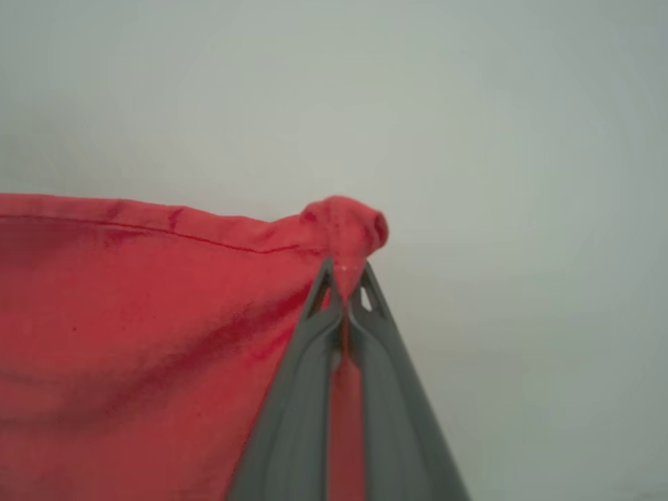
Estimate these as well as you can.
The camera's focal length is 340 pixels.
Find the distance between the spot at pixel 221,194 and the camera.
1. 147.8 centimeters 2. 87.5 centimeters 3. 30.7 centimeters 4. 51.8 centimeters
3.
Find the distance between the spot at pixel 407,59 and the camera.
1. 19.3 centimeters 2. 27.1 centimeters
2.
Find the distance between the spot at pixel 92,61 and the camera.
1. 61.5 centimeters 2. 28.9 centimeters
2.
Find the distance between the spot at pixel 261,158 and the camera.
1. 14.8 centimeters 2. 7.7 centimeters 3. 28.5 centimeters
3.
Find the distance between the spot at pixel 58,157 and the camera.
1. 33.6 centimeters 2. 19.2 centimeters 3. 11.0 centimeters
1.
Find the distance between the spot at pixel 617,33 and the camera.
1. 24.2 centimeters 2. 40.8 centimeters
1.
